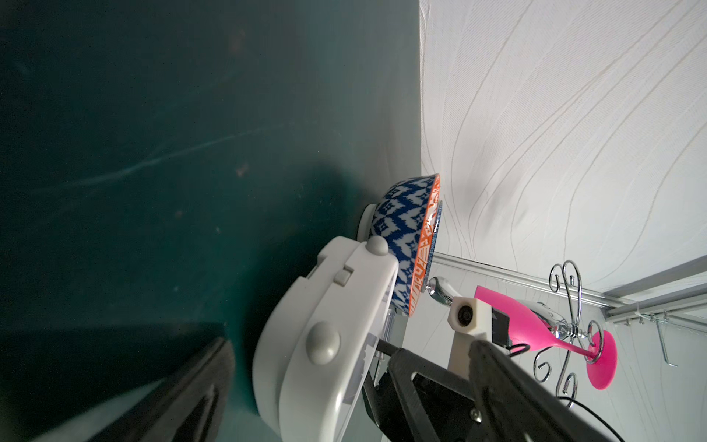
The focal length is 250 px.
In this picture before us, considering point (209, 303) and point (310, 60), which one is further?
point (310, 60)

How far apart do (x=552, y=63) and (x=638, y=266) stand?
59.6 centimetres

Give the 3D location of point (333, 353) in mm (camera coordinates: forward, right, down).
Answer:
(91, -6, 47)

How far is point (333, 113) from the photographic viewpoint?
14.0 centimetres

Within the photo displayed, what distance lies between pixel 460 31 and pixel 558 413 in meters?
0.375

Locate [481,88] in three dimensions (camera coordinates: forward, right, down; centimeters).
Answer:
(36.7, 19.4, -17.6)

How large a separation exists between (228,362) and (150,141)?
0.079m

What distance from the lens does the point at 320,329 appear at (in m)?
0.093

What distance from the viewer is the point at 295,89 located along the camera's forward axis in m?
0.106

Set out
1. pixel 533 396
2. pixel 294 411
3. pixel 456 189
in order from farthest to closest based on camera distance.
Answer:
pixel 456 189
pixel 294 411
pixel 533 396

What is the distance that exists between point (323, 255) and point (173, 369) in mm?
70

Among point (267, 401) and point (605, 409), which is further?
point (605, 409)

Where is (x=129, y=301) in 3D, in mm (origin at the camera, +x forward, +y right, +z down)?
(62, -56, 20)

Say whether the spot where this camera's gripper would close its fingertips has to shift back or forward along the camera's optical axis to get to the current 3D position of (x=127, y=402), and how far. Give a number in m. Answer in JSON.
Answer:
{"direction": "back", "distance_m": 0.029}

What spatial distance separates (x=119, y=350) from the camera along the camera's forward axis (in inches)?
2.45

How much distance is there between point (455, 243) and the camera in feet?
2.626

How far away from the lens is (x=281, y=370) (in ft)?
0.310

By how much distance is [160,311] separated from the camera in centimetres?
7.0

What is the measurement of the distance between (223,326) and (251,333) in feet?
0.062

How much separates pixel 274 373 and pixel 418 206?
0.126m

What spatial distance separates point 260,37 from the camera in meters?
0.085

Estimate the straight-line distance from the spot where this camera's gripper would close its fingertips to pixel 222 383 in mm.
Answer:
49

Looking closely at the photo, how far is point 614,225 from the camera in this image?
50.5 centimetres

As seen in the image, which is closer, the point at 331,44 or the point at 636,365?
the point at 331,44

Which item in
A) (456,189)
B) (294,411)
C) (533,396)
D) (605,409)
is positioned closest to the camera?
(533,396)

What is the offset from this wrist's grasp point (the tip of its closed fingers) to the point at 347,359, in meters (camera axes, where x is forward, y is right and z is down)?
(-0.004, -0.002, -0.001)

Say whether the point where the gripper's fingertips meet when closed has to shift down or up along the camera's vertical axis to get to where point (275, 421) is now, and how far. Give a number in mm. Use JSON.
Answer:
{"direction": "down", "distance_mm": 31}
